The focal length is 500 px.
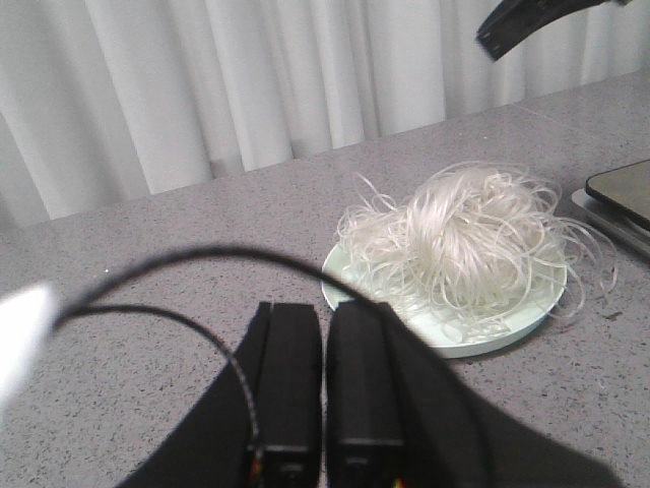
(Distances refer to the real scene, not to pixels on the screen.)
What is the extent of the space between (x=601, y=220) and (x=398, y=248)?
0.593 ft

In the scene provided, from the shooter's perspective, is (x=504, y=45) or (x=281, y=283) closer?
(x=504, y=45)

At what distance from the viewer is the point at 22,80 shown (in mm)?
603

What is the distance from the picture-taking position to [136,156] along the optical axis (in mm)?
693

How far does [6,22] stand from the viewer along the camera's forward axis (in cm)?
57.7

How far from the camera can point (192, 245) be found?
548 millimetres

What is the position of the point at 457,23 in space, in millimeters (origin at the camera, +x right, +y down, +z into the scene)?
(187, -281, 713)

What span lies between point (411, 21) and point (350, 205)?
28.1 cm

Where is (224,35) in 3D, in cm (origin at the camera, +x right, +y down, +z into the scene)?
(-12.5, -23.1, 62.0)

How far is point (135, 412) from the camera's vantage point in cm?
34.6

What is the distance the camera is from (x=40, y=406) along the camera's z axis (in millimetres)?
368

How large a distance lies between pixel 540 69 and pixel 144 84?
579 millimetres

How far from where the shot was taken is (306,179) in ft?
2.144

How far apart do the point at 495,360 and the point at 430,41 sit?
1.592 ft

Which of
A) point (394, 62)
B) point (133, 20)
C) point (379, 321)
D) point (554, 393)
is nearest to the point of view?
point (379, 321)

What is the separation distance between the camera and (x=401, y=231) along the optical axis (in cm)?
37.9

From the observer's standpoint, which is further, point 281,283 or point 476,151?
point 476,151

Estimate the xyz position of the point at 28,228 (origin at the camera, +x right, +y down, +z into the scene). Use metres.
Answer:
(-0.395, 0.009, 0.669)

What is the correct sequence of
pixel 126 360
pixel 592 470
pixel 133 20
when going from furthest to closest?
1. pixel 133 20
2. pixel 126 360
3. pixel 592 470

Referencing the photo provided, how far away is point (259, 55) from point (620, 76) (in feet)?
1.879

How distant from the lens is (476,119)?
745 mm

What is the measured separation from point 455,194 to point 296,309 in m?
0.279

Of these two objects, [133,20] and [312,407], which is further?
[133,20]
